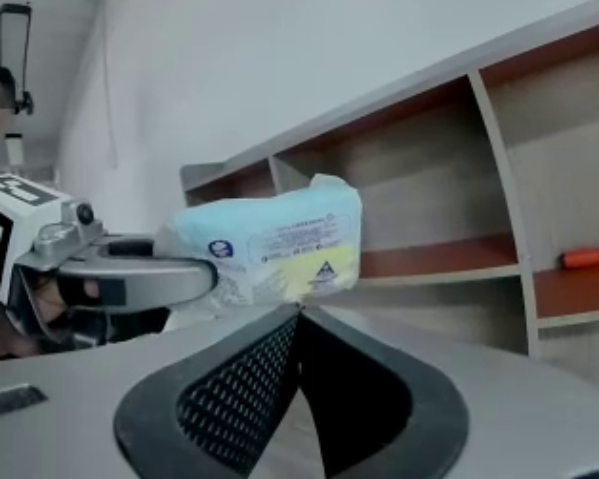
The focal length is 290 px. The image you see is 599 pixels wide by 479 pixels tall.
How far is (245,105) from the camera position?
2.048 feet

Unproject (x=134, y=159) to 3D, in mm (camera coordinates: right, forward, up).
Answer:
(-734, 1137, 322)

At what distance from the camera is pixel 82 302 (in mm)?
168

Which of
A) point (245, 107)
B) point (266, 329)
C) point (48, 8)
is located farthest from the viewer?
point (48, 8)

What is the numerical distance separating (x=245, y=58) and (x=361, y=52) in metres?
0.317

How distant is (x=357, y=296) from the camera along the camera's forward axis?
1.816 ft

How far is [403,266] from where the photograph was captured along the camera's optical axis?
0.387 meters

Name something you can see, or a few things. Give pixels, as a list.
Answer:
- screwdriver (580,258)

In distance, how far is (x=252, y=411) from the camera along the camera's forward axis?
9.0 cm

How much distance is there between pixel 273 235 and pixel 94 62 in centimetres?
215.2

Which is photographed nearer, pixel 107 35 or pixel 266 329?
pixel 266 329

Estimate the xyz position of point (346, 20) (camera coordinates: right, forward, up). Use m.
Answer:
(0.086, 0.409, 0.384)

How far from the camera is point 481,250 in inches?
13.14

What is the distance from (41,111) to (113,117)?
201.7cm

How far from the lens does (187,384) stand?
6.7 cm

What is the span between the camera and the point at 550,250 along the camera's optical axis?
0.325 meters

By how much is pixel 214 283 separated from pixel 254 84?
0.552m

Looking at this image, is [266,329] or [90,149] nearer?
[266,329]
